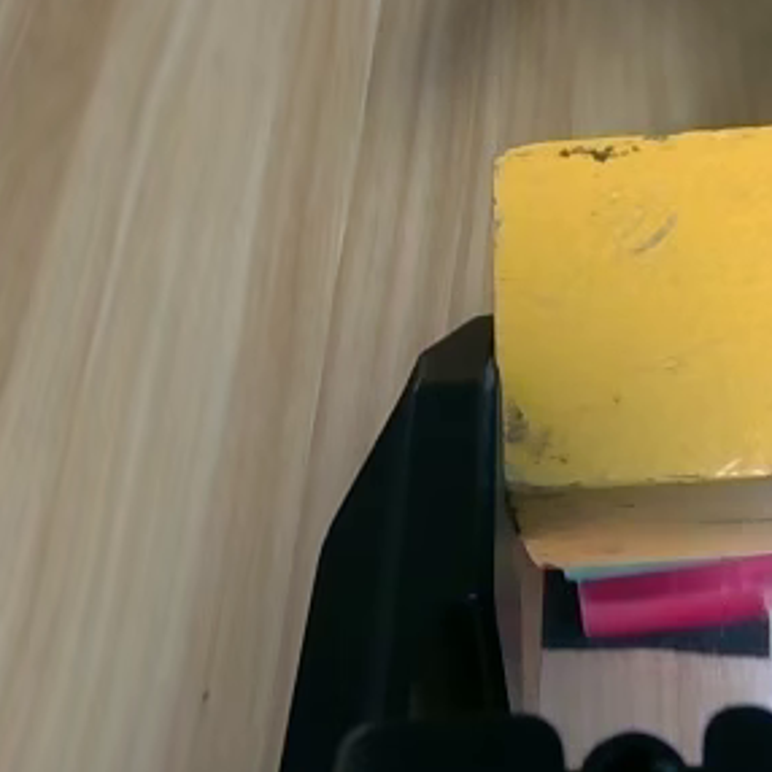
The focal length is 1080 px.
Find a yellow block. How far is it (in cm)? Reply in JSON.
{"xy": [700, 333], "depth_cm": 10.8}
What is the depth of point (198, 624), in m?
0.24
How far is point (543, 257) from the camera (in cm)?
11.3
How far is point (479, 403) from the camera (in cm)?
10.2
